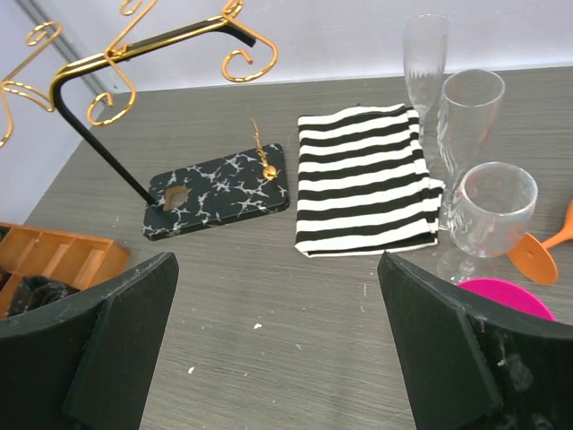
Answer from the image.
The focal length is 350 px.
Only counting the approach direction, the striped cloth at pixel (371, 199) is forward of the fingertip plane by 279 millimetres.
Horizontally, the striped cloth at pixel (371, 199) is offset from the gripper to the right.
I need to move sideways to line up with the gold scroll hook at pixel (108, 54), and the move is 199 millimetres to the left.
